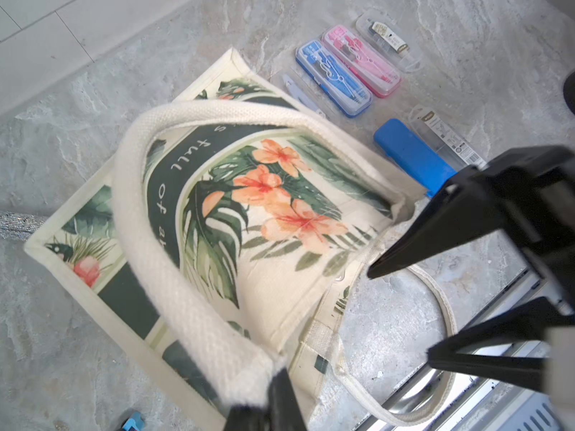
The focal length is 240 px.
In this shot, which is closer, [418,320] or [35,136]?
[418,320]

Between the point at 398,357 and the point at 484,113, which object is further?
the point at 484,113

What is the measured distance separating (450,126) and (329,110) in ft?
0.647

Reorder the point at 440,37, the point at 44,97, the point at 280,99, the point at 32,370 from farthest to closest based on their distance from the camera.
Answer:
the point at 440,37 → the point at 44,97 → the point at 32,370 → the point at 280,99

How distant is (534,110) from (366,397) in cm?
51.1

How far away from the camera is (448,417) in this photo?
31.0 cm

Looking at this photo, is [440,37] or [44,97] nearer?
[44,97]

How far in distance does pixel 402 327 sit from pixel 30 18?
0.712m

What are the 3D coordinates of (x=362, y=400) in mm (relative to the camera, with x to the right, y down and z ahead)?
(93, 217, 302)

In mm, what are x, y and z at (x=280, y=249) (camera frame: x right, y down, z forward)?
(-4, 17, 129)

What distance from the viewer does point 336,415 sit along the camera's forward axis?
0.301m

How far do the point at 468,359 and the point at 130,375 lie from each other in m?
0.365

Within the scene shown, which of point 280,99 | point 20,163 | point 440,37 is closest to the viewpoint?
point 280,99

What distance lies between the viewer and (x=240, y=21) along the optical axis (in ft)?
1.538

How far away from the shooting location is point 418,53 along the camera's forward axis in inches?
18.39

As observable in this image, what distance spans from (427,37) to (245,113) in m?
0.478

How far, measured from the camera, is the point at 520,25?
1.635 ft

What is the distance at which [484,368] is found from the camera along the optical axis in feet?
0.504

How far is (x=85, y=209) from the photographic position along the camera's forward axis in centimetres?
17.4

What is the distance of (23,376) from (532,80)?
897mm

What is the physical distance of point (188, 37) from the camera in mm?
453

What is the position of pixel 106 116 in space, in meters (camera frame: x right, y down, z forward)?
(-0.315, -0.161, 0.398)

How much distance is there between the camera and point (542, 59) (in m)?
0.479
